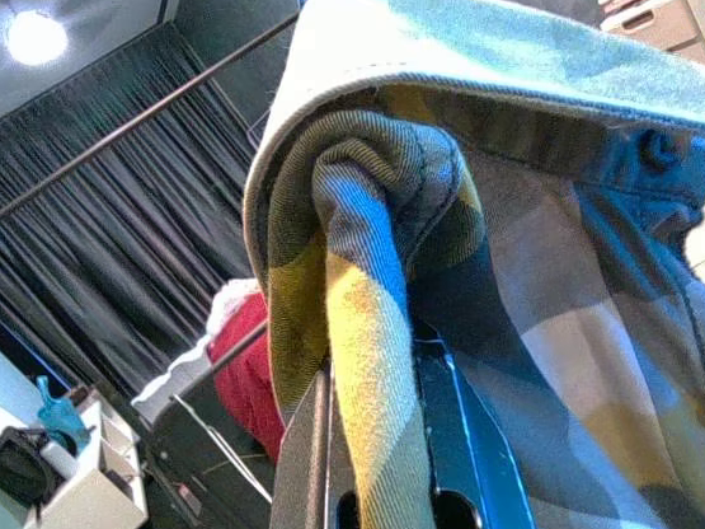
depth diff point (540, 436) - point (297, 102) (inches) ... 0.9
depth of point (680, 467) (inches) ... 4.2
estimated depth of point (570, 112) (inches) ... 3.4
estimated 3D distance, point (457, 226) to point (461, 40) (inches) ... 1.3
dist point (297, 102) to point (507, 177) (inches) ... 2.5
